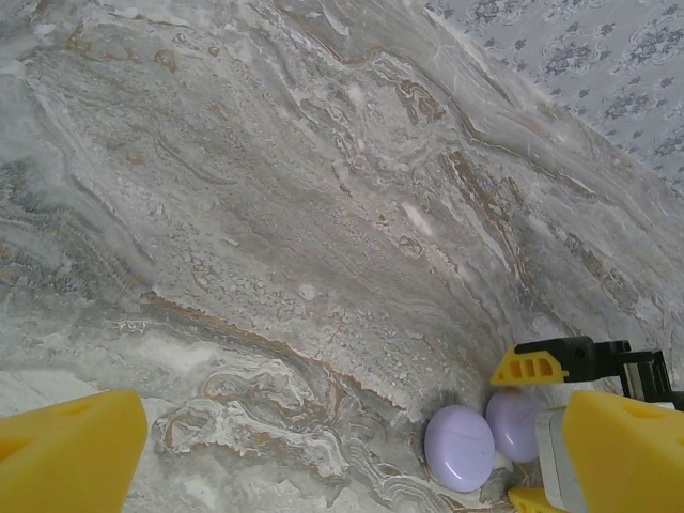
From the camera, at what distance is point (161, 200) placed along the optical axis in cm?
22.6

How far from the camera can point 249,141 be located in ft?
0.872

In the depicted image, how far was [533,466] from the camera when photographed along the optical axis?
30.0 cm

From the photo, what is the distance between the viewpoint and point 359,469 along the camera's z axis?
9.24 inches

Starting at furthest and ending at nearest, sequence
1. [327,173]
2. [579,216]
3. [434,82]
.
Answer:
1. [579,216]
2. [434,82]
3. [327,173]

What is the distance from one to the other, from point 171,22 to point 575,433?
0.986ft

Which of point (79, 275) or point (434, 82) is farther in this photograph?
point (434, 82)

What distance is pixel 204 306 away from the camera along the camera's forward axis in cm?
22.0

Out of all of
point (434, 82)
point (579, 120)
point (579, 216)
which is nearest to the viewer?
point (434, 82)

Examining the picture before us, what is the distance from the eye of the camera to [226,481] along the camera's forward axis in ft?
0.654

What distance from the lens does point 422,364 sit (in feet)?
0.917

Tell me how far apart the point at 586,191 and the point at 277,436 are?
43.1 centimetres

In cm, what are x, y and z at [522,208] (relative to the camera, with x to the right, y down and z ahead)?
(17.2, -4.5, 39.3)

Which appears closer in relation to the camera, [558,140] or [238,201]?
[238,201]

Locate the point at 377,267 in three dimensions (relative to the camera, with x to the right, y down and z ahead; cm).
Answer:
(2.6, 0.7, 28.6)

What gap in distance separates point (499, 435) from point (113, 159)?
285 mm

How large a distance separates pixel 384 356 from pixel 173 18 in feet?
0.834

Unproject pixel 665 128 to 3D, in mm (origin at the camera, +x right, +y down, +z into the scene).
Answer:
(416, -164, 531)

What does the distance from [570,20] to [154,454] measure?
20.30 inches

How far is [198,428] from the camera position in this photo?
0.658 ft

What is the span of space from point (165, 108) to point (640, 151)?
60.9cm

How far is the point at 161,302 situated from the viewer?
8.26 inches

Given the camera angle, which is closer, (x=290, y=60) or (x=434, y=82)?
(x=290, y=60)
